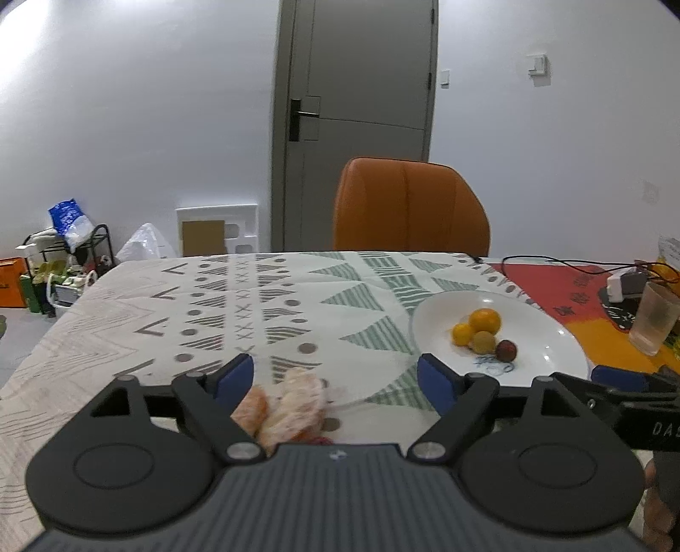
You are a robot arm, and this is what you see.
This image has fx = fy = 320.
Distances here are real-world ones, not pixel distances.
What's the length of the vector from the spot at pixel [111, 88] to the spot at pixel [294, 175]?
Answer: Around 121.7 centimetres
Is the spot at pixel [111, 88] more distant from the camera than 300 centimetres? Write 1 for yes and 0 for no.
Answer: 0
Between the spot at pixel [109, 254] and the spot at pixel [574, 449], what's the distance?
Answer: Around 205.6 centimetres
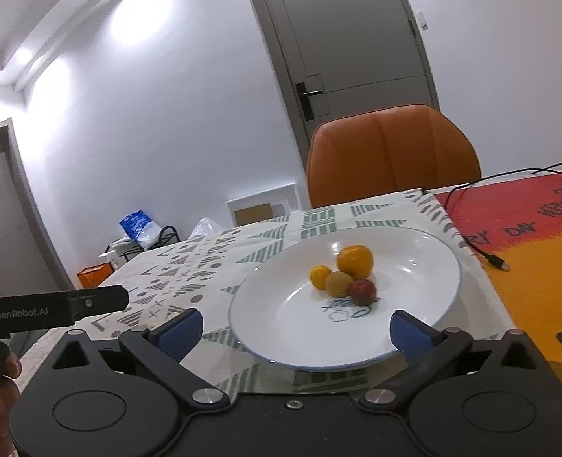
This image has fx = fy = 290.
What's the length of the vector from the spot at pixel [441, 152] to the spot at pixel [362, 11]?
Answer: Around 123.4 centimetres
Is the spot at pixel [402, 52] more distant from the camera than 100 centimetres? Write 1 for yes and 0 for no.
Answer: 1
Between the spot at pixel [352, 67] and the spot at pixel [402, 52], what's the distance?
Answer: Around 31.8 centimetres
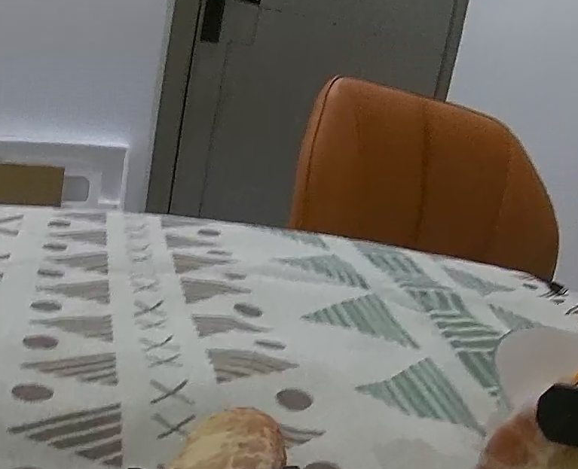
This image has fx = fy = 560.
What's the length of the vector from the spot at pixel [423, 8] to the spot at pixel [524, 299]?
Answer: Around 143.7 centimetres
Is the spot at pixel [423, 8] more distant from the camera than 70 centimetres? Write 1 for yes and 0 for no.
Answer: 1
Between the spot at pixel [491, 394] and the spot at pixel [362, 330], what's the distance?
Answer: Around 9.5 centimetres
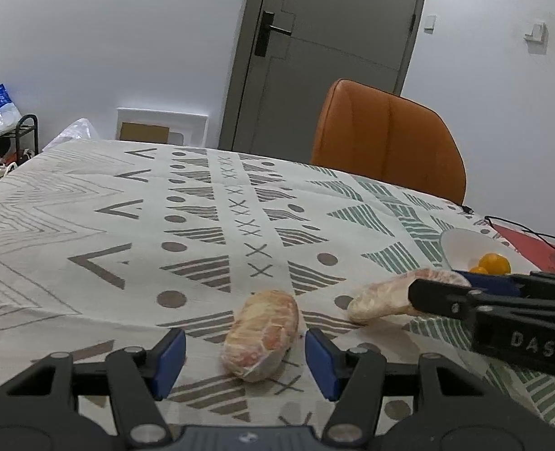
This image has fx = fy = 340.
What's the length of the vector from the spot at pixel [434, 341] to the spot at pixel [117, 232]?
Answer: Around 25.8 centimetres
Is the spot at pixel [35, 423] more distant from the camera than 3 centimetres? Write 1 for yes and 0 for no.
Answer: 1
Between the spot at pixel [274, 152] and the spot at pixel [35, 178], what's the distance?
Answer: Around 149.4 centimetres
